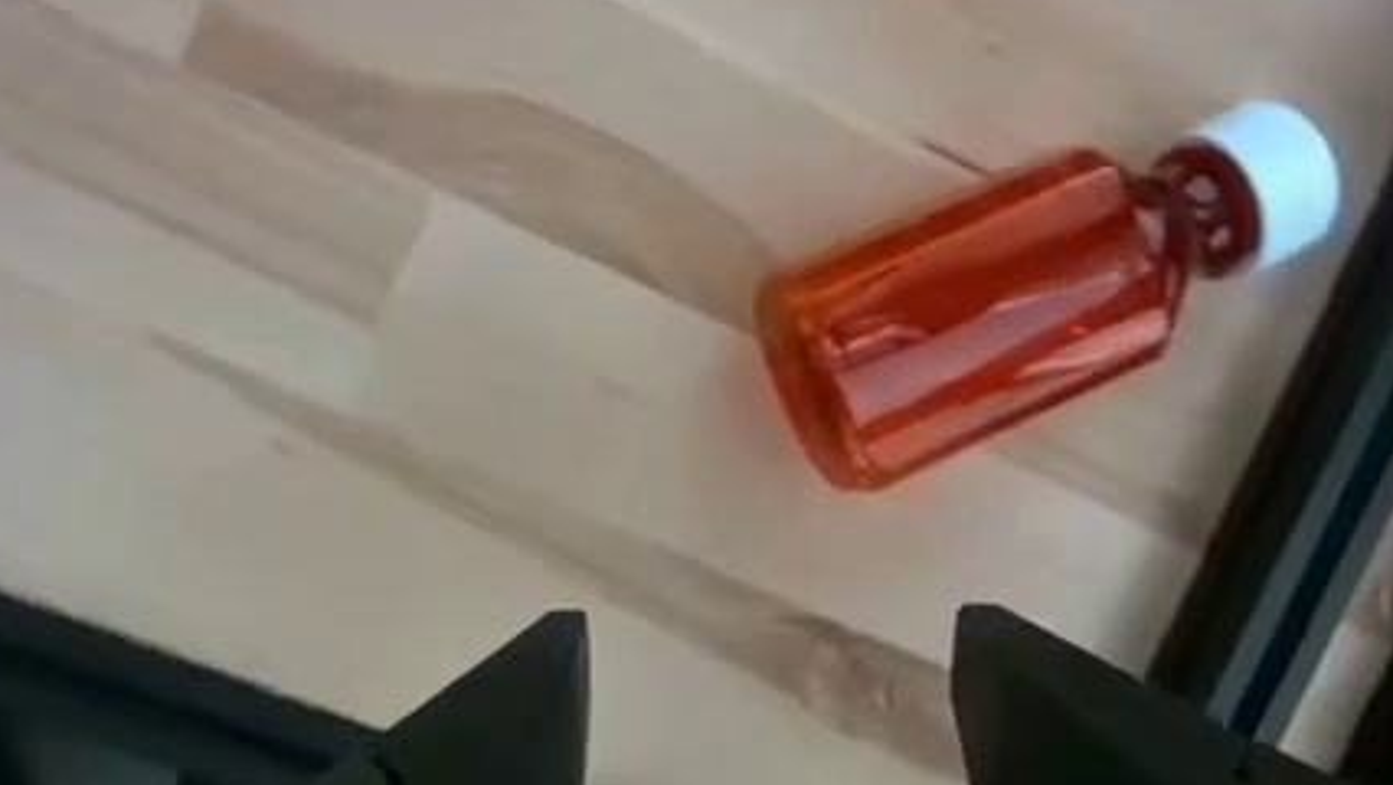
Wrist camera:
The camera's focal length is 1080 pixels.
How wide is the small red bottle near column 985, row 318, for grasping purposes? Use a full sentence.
The real-world width of the small red bottle near column 985, row 318 is close to 4.2 cm.

